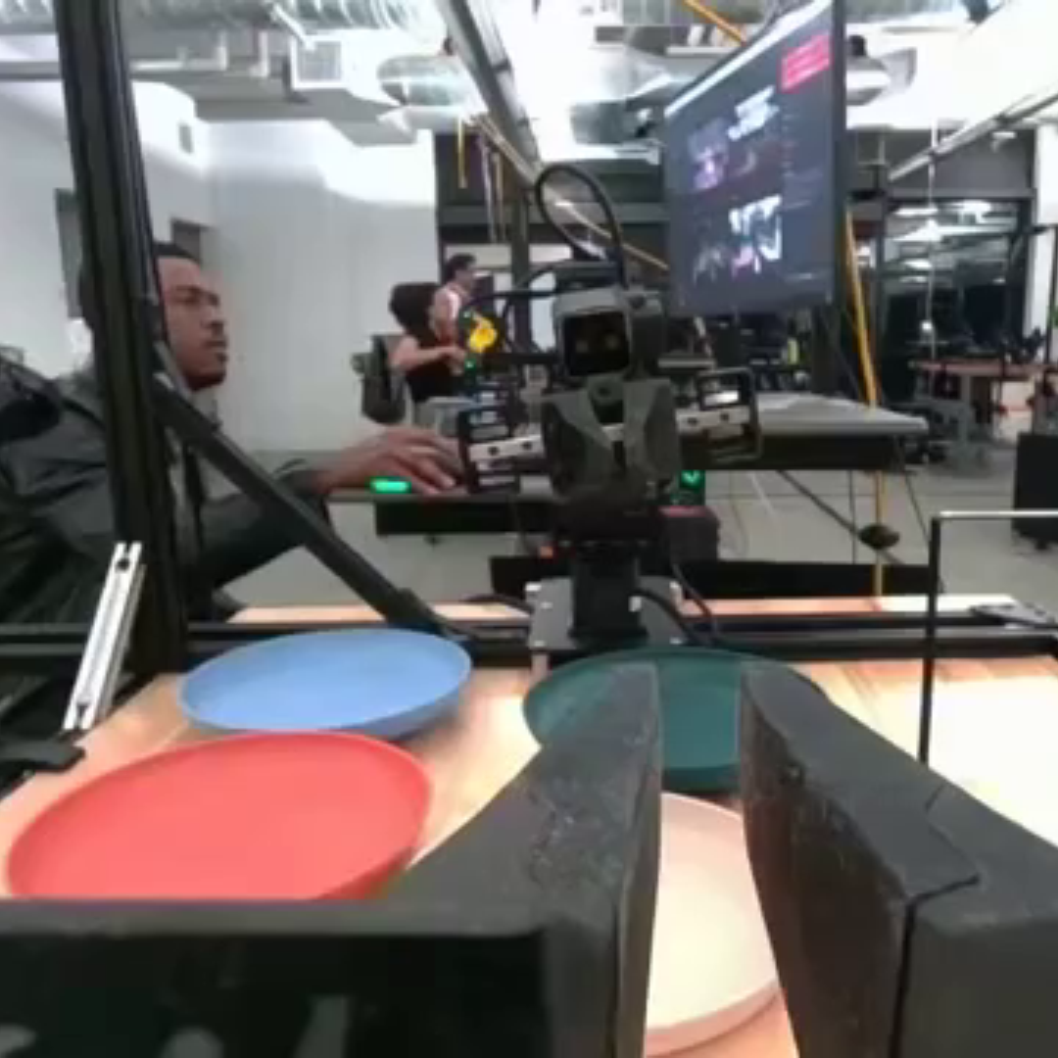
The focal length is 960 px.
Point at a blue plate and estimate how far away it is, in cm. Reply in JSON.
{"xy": [365, 680], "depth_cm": 69.3}
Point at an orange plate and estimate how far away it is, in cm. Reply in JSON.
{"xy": [260, 818], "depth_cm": 52.0}
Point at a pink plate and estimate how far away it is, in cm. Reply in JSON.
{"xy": [712, 965], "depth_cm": 40.8}
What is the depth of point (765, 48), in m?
1.252
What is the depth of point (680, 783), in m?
0.551
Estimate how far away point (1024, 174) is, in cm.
518.3
